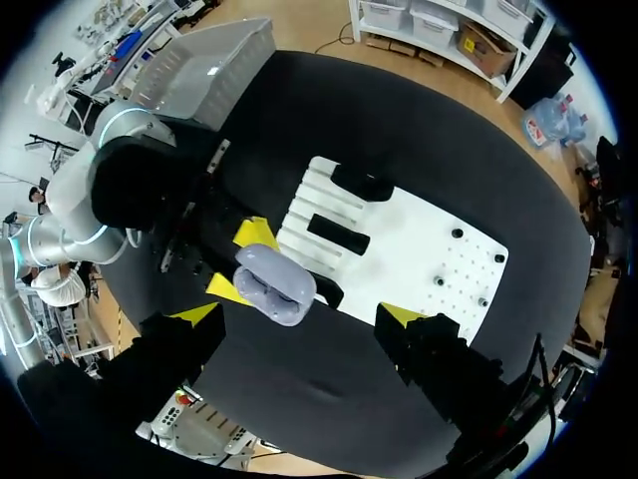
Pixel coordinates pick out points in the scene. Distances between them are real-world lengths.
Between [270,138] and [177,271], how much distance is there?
0.26 metres

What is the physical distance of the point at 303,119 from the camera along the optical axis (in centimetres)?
26.7

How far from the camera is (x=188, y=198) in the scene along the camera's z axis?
0.15 m

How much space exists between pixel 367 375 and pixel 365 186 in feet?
0.78

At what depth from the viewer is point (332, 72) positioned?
262 millimetres

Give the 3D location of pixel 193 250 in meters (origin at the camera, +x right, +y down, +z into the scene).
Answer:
(-0.087, 0.014, 0.146)

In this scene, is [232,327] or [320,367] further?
[232,327]

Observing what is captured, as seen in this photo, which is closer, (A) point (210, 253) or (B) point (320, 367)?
(A) point (210, 253)

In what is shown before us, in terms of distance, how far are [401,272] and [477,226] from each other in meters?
0.12

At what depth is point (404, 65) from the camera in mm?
955

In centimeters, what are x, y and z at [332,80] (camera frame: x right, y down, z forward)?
(4.0, -23.4, 26.2)

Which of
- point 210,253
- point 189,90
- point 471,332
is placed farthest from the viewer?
point 189,90

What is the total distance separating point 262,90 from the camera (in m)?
0.29

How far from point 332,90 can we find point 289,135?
0.325ft

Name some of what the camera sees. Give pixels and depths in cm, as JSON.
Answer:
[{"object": "open case", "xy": [274, 282], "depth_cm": 10.3}]

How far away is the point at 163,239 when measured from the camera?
150 mm

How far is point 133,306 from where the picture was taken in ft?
1.10

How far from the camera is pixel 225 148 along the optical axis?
0.15m
